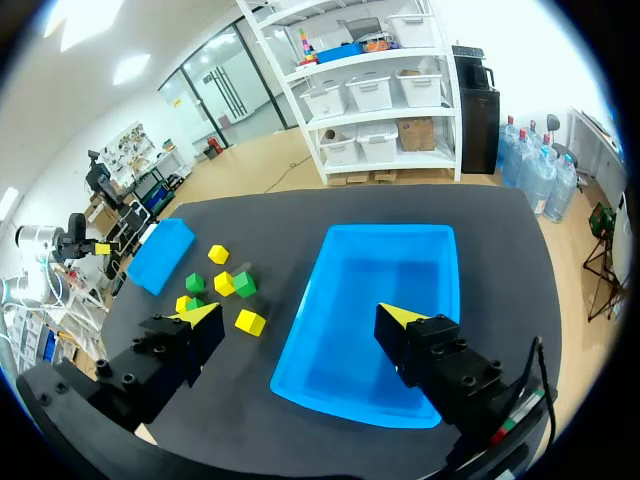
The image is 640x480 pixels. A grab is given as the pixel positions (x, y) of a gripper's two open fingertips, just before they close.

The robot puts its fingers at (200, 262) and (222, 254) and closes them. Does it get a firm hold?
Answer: No

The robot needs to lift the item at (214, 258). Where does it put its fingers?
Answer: [[215, 267], [226, 247]]

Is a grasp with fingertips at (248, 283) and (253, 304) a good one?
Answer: No

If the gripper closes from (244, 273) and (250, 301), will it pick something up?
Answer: Yes

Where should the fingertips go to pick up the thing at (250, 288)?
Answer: [[240, 307], [248, 268]]

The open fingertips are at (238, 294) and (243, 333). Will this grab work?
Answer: No

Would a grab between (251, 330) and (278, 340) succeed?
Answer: No

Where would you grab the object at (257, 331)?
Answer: [[246, 341], [260, 309]]

